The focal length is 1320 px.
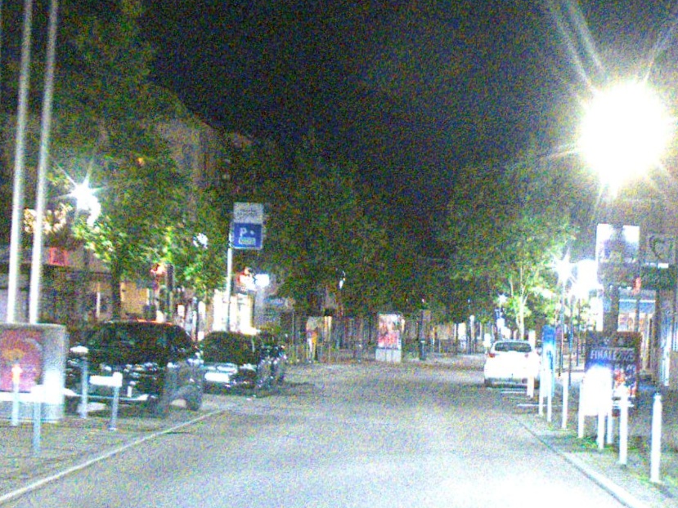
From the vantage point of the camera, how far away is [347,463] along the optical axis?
15671mm

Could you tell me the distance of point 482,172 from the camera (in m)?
59.7

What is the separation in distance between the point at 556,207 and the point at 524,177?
2.00 m

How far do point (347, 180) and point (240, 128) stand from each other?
6815 mm

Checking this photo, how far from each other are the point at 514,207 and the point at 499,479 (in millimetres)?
46401

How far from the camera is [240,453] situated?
1659 cm

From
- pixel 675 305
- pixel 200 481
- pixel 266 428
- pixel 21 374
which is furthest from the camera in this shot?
pixel 675 305

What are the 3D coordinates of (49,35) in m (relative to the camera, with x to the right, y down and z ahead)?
(-5.09, -3.68, 24.07)

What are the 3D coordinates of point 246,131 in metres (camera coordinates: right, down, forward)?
(-4.27, -5.43, 62.68)

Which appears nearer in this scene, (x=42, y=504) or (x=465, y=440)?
(x=42, y=504)

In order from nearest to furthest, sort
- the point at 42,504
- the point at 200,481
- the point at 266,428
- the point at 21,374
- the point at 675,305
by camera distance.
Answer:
the point at 42,504 < the point at 200,481 < the point at 21,374 < the point at 266,428 < the point at 675,305

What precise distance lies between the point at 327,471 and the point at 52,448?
362cm

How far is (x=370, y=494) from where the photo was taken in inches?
501

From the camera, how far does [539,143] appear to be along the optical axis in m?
58.1

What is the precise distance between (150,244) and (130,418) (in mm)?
8326

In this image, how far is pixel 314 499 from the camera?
1215 centimetres

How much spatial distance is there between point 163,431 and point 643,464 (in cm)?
727

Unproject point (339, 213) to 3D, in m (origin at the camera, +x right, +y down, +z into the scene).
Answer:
(0.03, -1.69, 58.53)

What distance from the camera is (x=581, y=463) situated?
52.7 ft

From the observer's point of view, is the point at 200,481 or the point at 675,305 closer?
the point at 200,481

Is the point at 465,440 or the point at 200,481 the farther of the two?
the point at 465,440

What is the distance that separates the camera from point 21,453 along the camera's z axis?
50.0ft

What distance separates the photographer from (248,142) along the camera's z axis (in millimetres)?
64373
